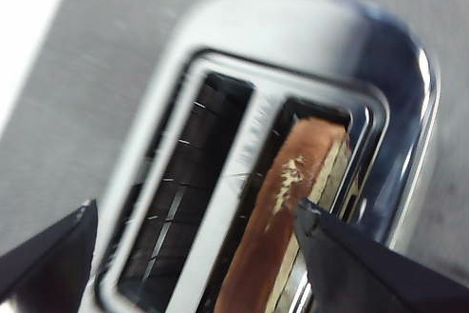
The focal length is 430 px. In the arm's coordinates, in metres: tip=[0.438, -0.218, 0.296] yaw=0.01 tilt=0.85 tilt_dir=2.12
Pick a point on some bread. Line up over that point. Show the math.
Bread: pixel (281, 223)
Where the gripper would land: (260, 229)
Error right in the picture ~ 0.008 m
Error up in the picture ~ 0.002 m
Picture right, in the arm's axes = (cos(yaw), sin(yaw)) = (cos(0.01), sin(0.01)) = (1.000, 0.010)
Picture up, in the arm's axes = (-sin(yaw), cos(yaw)) = (-0.010, 1.000)
Move = error right * picture right + error up * picture up = 0.008 * (1.000, 0.010) + 0.002 * (-0.010, 1.000) = (0.008, 0.002) m
New position = tip + move = (0.438, -0.218) + (0.008, 0.002) = (0.446, -0.216) m
Distance to move = sqrt(0.008**2 + 0.002**2) = 0.008 m
Lined up before moving (within 0.02 m)? 0.008 < 0.02, so yes
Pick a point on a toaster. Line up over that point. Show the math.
Toaster: pixel (286, 23)
Where the gripper would land: (260, 229)
Error right in the picture ~ 0.005 m
Error up in the picture ~ 0.117 m
Picture right, in the arm's axes = (cos(yaw), sin(yaw)) = (cos(0.01), sin(0.01)) = (1.000, 0.010)
Picture up, in the arm's axes = (-sin(yaw), cos(yaw)) = (-0.010, 1.000)
Move = error right * picture right + error up * picture up = 0.005 * (1.000, 0.010) + 0.117 * (-0.010, 1.000) = (0.004, 0.117) m
New position = tip + move = (0.438, -0.218) + (0.004, 0.117) = (0.442, -0.101) m
Distance to move = sqrt(0.004**2 + 0.117**2) = 0.117 m
Lined up before moving (within 0.02 m)? 0.117 >= 0.02, so no
